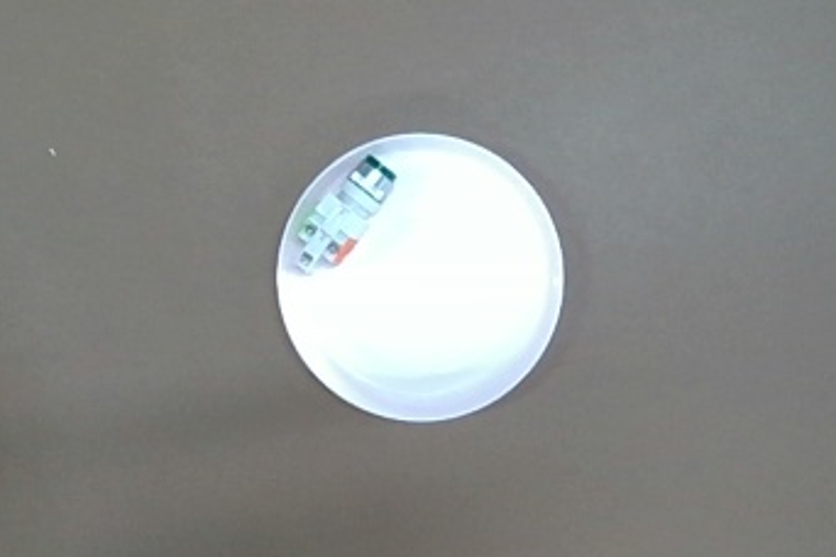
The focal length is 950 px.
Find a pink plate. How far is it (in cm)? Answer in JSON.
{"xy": [443, 309], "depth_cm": 62.5}
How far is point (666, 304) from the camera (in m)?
0.62
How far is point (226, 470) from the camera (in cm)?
65.0
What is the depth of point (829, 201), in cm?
61.1
